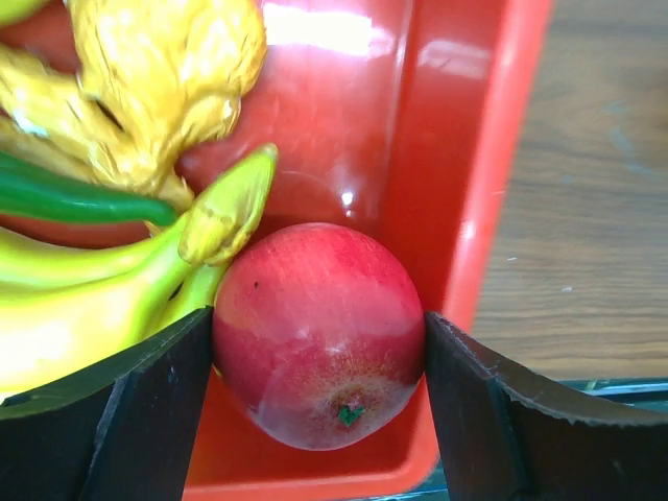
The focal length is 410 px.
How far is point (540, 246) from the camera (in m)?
0.238
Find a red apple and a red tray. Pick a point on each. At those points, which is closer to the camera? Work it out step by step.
Red apple: at (318, 333), depth ≈ 11.4 cm
Red tray: at (492, 209), depth ≈ 13.6 cm
Depths: 11.4 < 13.6
Answer: red apple
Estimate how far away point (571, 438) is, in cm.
5.5
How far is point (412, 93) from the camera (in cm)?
17.9
